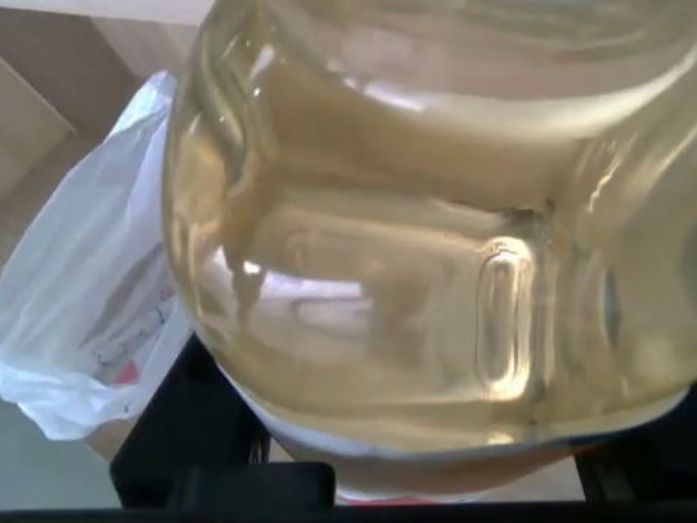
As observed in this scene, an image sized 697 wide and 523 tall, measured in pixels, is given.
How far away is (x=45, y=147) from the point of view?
2.510ft

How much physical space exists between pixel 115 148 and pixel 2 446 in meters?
1.260

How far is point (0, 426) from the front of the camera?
140.0cm

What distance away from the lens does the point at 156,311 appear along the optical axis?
0.512 m

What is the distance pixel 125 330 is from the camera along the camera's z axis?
1.675ft

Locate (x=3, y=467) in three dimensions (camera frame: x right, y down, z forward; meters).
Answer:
(-0.935, 0.558, 1.311)

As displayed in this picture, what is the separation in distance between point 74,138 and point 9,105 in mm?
94

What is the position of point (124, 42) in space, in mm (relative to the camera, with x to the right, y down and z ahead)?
(-345, -337, 737)

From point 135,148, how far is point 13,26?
0.316 metres

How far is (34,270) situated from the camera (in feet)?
1.630

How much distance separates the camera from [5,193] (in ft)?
2.429

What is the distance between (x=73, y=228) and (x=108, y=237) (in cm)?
3.6

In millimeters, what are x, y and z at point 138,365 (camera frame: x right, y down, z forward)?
(-208, 103, 478)

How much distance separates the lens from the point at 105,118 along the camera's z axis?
77.9cm

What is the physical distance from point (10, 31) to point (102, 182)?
0.315m

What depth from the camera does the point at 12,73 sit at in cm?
69.5

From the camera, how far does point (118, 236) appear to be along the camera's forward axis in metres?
0.558
